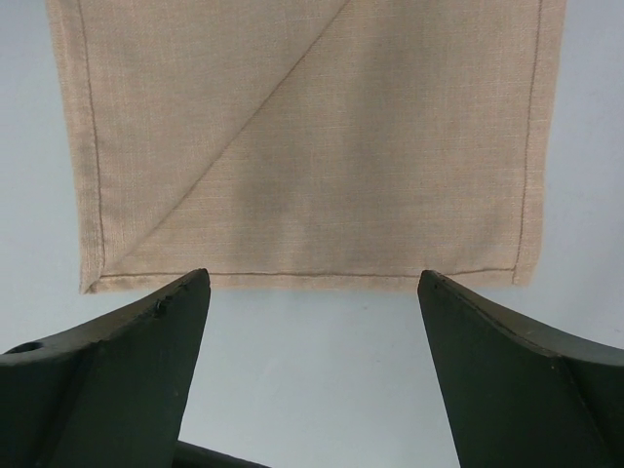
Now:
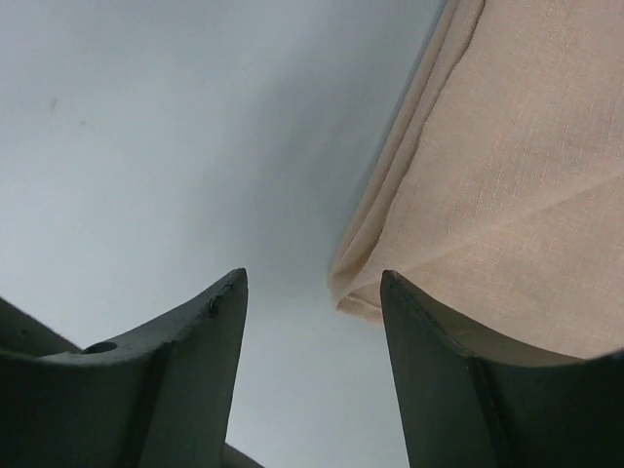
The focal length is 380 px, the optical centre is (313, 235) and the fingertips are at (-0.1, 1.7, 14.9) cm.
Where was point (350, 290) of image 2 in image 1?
[100, 272]
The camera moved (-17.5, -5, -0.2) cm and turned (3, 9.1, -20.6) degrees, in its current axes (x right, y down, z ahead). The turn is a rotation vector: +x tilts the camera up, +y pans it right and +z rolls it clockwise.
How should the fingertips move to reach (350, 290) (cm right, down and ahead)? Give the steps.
Match in image 1: (100, 272)
Lens distortion: small
Without the rotation = (100, 272) rotated by (-3, -9.1, 20.6) degrees = (10, 199)
Parallax in x = 10 - 350 = -340 px
Pixels from centre = 10 - 313 = -303 px
Depth = (focal length · move right - pixels from centre · move ahead) / parallax = (380 · (-17.5) - (-303) · (-0.2)) / (-340) = (-6650 - 60.6) / (-340) = -6710.6 / (-340) = 19.7 cm
Right of the camera = (x - centre x) · depth / focal length = (350 - 313) · 19.7 / 380 = 1.9 cm
Down from the camera = (y - centre y) · depth / focal length = (290 - 235) · 19.7 / 380 = 2.9 cm
Offset = (right, down, depth) - fingertips = (1.9, 2.9, 19.7) - (-0.1, 1.7, 14.9) = (2.0, 1.2, 4.8) cm
Between the fingers? no
